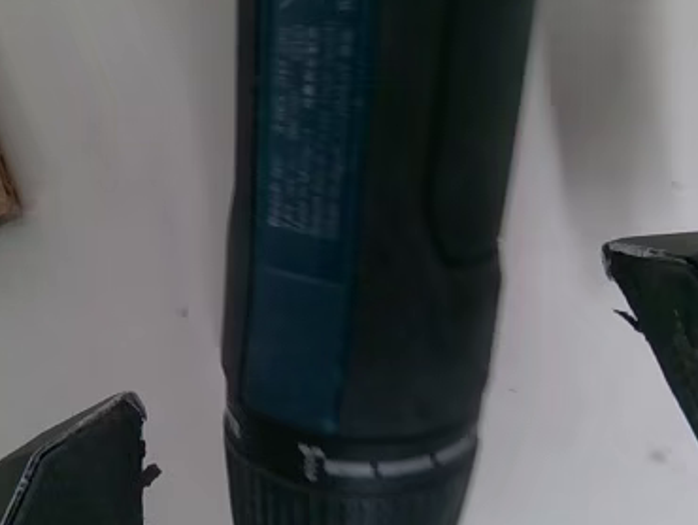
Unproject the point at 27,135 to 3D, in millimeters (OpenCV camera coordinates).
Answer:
(-53, -21, 120)

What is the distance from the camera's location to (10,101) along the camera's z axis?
0.389ft

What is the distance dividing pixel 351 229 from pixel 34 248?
0.227ft

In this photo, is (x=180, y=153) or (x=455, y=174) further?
(x=180, y=153)

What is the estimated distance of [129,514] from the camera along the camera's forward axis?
9.6 centimetres

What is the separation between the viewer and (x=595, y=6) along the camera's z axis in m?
0.107

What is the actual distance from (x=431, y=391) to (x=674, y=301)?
0.101 ft

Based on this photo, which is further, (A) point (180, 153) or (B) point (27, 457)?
(A) point (180, 153)

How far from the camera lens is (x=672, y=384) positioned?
95 mm

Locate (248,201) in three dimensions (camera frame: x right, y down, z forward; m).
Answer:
(-0.012, -0.007, 0.088)

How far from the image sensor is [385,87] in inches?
3.14

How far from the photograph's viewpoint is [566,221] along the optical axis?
0.372 ft

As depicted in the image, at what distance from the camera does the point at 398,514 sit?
96 millimetres

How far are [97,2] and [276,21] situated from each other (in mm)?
45

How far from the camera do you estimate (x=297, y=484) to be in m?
0.095

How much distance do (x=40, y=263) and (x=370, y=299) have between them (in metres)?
0.069

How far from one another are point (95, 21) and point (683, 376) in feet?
0.315

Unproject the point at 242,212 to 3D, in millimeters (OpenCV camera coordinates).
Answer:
(-13, -6, 89)

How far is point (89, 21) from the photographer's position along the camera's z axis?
112 mm
